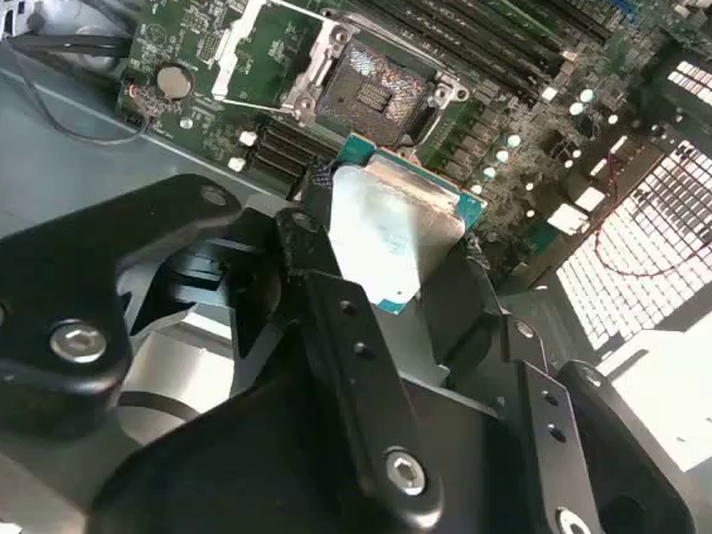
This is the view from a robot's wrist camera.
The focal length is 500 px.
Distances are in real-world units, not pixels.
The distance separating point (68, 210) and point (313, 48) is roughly 157 mm.
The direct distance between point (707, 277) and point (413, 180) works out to 183 mm.
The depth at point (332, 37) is 285 mm.
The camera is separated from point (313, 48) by 282 mm.
